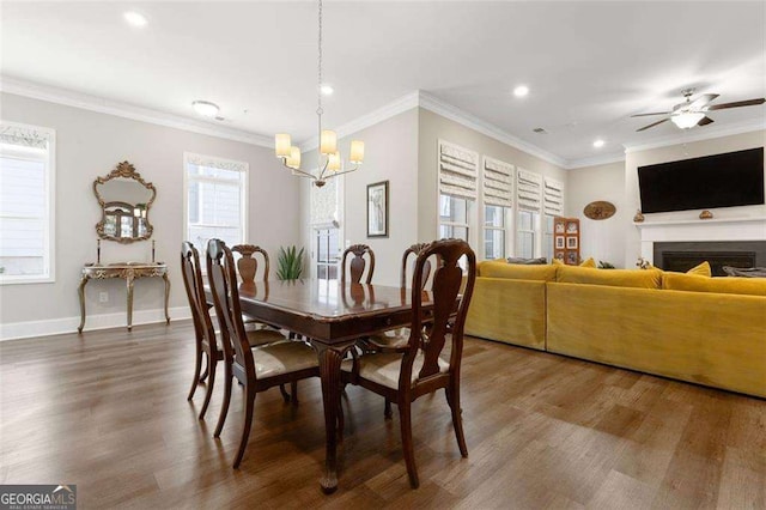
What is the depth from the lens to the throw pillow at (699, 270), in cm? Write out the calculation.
Opposite edges: (686, 271), (711, 271)
Actual span across the view ≈ 20.8 cm
Span in pixels = 711 − 686 = 25 px
Focal length ≈ 350 px
Distance from the camera = focal length × actual span / span in pixels = 350 × 20.8 / 25 = 291.2 cm
